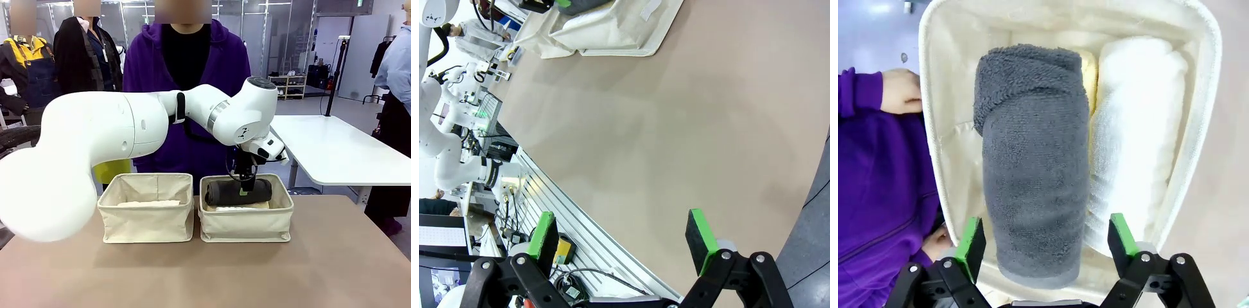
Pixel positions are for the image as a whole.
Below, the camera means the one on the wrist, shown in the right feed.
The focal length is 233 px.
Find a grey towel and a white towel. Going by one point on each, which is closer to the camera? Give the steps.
Grey towel: pixel (1033, 167), depth ≈ 13.5 cm
White towel: pixel (1131, 148), depth ≈ 16.7 cm
Compare the depths: 13.5 < 16.7
Closer: grey towel
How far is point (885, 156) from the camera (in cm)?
33.7
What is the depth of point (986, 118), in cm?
13.8
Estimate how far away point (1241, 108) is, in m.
0.19
